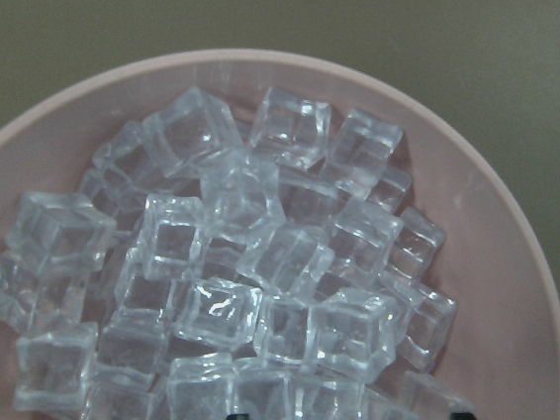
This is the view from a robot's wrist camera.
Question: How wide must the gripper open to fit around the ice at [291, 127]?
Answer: 2.6 centimetres

